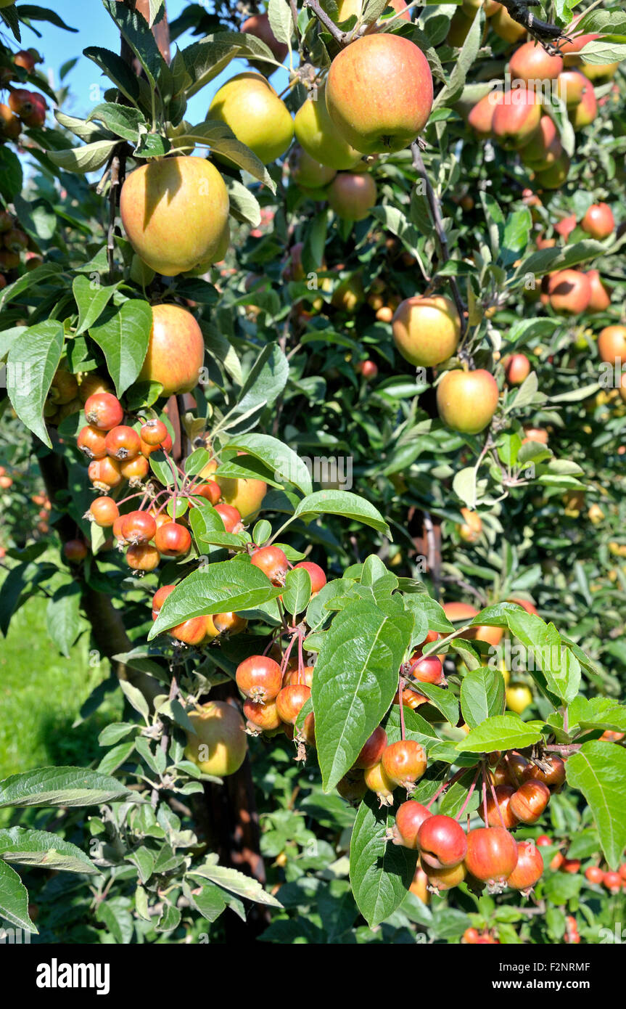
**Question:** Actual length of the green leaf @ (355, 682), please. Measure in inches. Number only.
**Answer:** 3.7

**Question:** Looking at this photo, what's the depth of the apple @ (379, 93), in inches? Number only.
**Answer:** 24.4

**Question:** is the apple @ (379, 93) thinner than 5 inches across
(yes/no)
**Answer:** yes

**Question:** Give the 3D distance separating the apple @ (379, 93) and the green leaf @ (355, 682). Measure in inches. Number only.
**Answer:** 14.2

